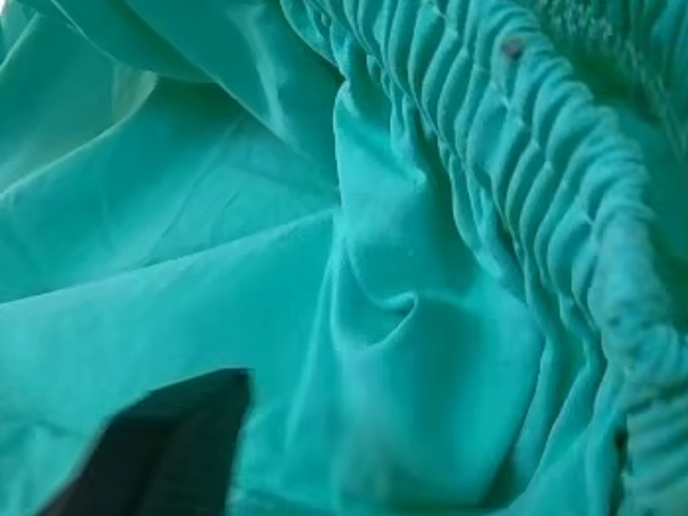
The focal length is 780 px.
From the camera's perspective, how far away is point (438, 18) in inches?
3.41

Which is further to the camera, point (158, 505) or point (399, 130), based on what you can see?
point (399, 130)

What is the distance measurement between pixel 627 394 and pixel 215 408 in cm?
4.5

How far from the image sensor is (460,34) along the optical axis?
8.4 centimetres

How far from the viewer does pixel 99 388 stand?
0.131 meters

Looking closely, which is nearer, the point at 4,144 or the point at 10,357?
the point at 10,357

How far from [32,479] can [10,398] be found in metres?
0.021

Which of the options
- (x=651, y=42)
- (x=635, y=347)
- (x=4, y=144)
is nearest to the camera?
(x=635, y=347)

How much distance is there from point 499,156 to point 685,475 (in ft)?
0.116

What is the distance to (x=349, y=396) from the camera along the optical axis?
0.106 m

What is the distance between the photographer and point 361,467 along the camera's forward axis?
0.335ft

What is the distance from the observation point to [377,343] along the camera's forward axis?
0.345 ft

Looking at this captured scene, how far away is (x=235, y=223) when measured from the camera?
151mm

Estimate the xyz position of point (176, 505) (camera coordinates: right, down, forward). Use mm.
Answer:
(-16, 24, 75)

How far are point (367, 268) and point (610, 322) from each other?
50 mm

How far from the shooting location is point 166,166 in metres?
0.169

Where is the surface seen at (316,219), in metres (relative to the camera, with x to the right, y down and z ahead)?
(-0.004, -0.006, 0.132)

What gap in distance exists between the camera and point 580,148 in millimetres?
71

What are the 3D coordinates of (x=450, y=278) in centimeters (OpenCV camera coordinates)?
(1.4, 0.3, 10.3)

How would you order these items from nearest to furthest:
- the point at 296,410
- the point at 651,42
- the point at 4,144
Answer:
the point at 651,42 < the point at 296,410 < the point at 4,144

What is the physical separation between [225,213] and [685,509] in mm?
110

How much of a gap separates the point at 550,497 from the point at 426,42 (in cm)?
5.1

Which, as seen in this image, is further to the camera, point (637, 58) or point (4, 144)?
point (4, 144)
